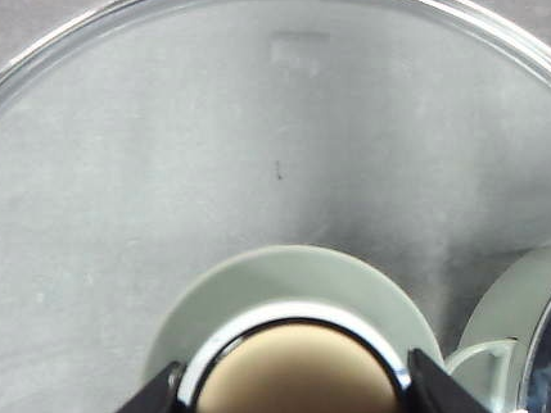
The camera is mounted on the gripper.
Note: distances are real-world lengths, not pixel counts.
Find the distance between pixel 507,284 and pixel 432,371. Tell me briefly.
I'd say 268 mm.
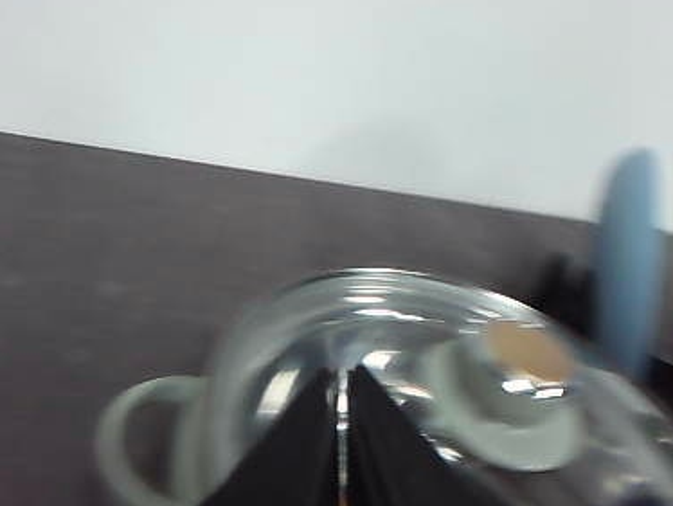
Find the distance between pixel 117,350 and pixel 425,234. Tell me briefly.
I'd say 355 mm.
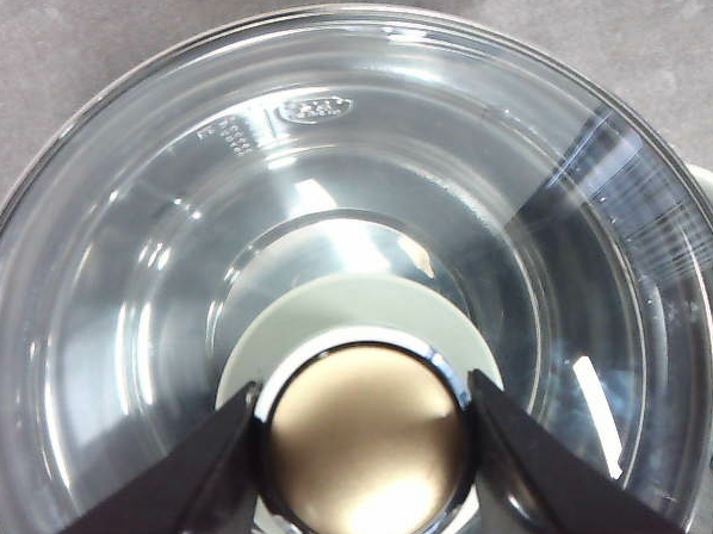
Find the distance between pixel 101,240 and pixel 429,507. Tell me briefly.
I'd say 144 mm.
